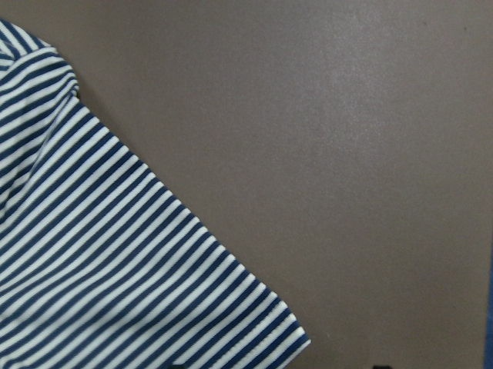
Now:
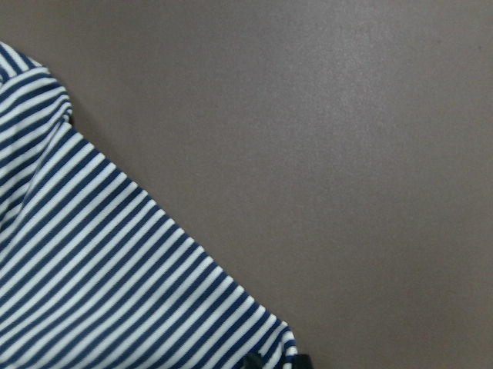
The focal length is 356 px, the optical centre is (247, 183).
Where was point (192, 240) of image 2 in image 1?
[188, 211]
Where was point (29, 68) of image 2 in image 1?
[39, 48]
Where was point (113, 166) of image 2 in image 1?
[116, 139]
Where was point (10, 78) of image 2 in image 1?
[21, 56]
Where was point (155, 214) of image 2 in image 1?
[155, 185]
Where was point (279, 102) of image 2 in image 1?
[272, 80]
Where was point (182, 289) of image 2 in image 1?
[178, 254]
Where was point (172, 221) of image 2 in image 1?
[170, 193]
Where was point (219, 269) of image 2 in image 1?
[213, 238]
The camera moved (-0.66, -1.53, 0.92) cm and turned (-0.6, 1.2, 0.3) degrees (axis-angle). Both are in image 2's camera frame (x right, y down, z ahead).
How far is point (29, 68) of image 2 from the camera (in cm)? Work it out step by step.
In image 1: (39, 48)
Lens distortion: small
Corrected for the turn = (39, 48) rotated by (0.6, -1.2, -0.3) degrees = (27, 43)
Parallax in y = 43 - 68 = -25 px
Pixels from centre = 43 - 183 = -140 px
Depth = (focal length * move down - pixels from centre * move ahead) / parallax = (356 * (-1.53) - (-140) * 0.92) / (-25) = (-544.68 - (-128.8)) / (-25) = -415.88 / (-25) = 16.6 cm
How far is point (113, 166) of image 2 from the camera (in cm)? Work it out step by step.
In image 1: (116, 139)
Lens distortion: small
Corrected for the turn = (116, 139) rotated by (0.6, -1.2, -0.3) degrees = (107, 136)
Parallax in y = 136 - 166 = -30 px
Pixels from centre = 136 - 183 = -47 px
Depth = (focal length * move down - pixels from centre * move ahead) / parallax = (356 * (-1.53) - (-47) * 0.92) / (-30) = (-544.68 - (-43.24)) / (-30) = -501.44 / (-30) = 16.7 cm
